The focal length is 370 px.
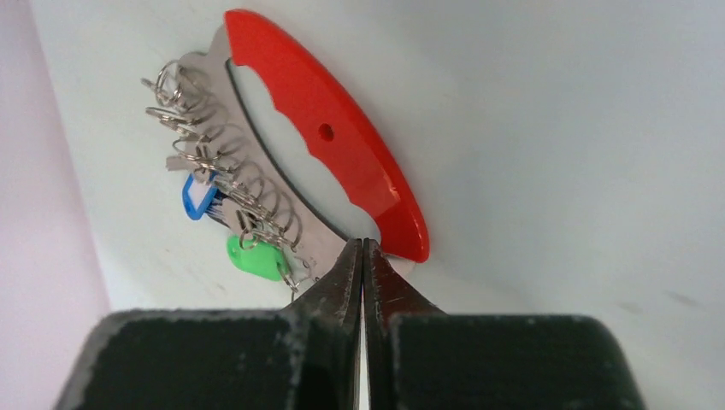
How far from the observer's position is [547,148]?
9.7cm

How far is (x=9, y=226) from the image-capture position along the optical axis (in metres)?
0.320

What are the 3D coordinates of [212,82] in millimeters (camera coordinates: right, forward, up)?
(-67, 160, 55)

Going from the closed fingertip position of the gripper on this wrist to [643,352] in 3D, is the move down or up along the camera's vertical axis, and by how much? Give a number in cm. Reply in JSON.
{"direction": "down", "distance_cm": 2.6}

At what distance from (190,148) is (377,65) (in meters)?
0.118

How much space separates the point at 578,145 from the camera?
93 millimetres

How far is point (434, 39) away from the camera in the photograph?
102mm

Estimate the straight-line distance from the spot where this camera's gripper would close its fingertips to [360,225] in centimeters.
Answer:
1.0

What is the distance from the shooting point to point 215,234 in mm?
232

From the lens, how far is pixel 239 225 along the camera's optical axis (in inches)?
7.61

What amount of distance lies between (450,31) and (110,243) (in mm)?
414

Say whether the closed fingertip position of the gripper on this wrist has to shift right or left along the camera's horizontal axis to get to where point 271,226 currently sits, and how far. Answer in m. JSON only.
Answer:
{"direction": "left", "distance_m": 0.045}

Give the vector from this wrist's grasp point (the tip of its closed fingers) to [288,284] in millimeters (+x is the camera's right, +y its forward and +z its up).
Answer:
(-42, 51, -26)

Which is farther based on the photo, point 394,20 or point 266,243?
point 266,243

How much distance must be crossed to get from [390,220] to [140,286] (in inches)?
14.30

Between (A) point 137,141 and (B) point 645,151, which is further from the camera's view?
(A) point 137,141

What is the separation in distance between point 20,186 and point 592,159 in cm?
40.6

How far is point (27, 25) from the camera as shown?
24.1 centimetres

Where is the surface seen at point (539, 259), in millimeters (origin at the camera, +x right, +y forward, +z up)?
(54, 113, -16)

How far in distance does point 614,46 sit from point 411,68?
0.166ft

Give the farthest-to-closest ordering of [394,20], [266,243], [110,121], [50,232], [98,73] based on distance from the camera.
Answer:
1. [50,232]
2. [110,121]
3. [98,73]
4. [266,243]
5. [394,20]

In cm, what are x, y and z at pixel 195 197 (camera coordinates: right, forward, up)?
(-9.5, 20.4, 0.5)

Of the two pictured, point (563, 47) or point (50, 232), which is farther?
point (50, 232)

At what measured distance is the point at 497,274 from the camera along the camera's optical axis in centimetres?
12.4

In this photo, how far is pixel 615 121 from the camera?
86 millimetres

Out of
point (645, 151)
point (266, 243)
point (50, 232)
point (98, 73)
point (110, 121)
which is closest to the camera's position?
point (645, 151)

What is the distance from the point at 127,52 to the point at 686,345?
0.264 meters
